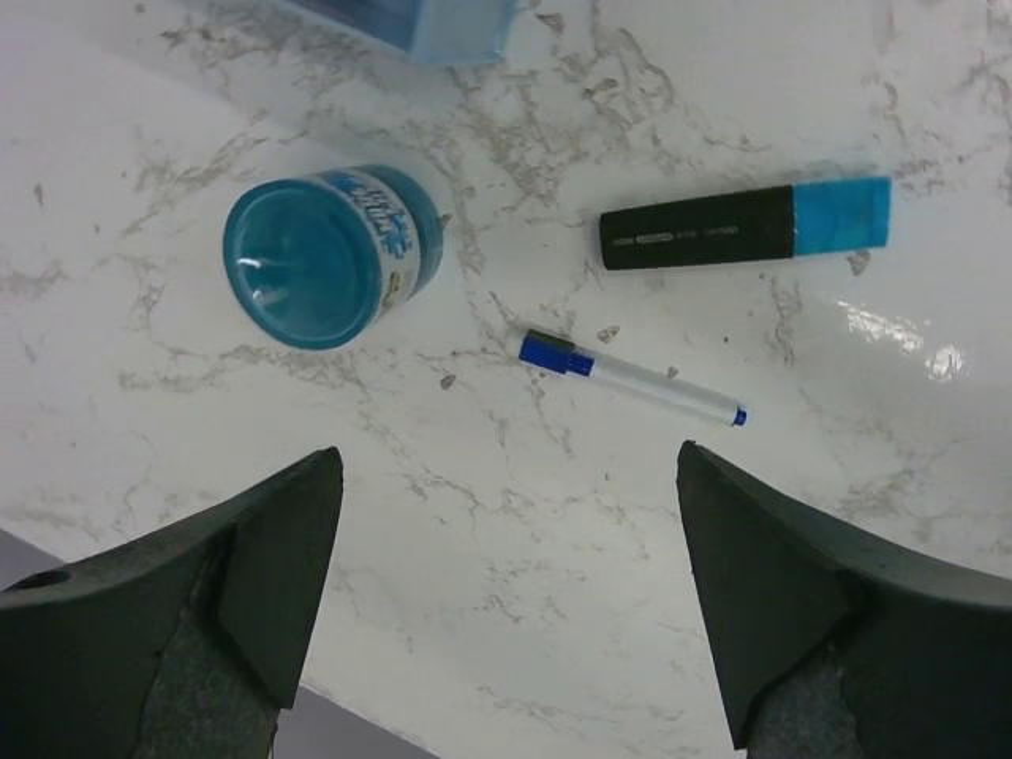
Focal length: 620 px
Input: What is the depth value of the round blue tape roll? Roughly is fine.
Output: 22 cm
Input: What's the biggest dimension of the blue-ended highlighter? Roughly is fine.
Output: 10 cm
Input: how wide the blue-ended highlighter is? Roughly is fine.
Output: 3 cm
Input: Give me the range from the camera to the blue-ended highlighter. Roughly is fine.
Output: 23 cm
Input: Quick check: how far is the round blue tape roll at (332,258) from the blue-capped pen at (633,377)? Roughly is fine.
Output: 14 cm
